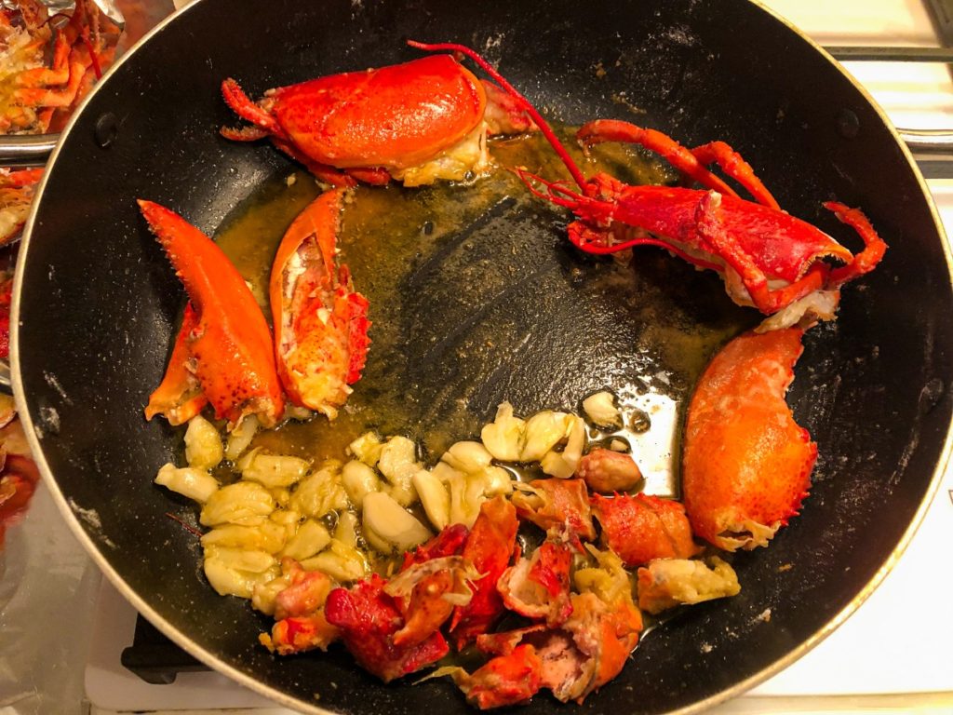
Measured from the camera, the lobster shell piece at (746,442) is 31.6 centimeters away.
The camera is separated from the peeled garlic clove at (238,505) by 30.8 centimeters.
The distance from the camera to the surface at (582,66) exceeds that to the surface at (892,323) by 5.1 centimeters.
